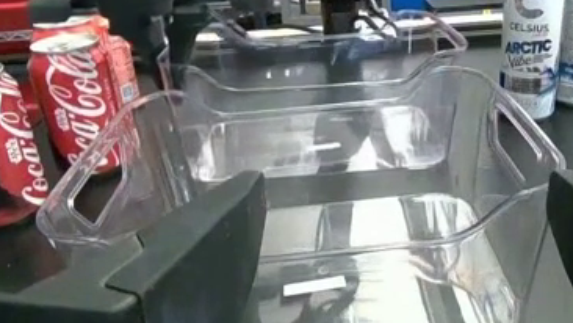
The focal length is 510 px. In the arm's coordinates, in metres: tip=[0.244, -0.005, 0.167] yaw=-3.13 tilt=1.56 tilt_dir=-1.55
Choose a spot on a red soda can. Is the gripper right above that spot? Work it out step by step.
Red soda can: pixel (68, 65)
Where the gripper would land: below the image
Error right in the image: about -0.262 m
Error up in the image: about 0.310 m
Image right, in the arm's axes = (cos(yaw), sin(yaw)) = (cos(-3.13), sin(-3.13)) = (-1.000, -0.012)
Image up, in the arm's axes = (-sin(yaw), cos(yaw)) = (0.012, -1.000)
Move = error right * image right + error up * image up = -0.262 * (-1.000, -0.012) + 0.310 * (0.012, -1.000) = (0.266, -0.307) m
New position = tip + move = (0.244, -0.005) + (0.266, -0.307) = (0.510, -0.312) m
Length of the move = sqrt(0.266^2 + (-0.307)^2) = 0.406 m
Lined up (within 0.02 m)? 0.406 >= 0.02, so no
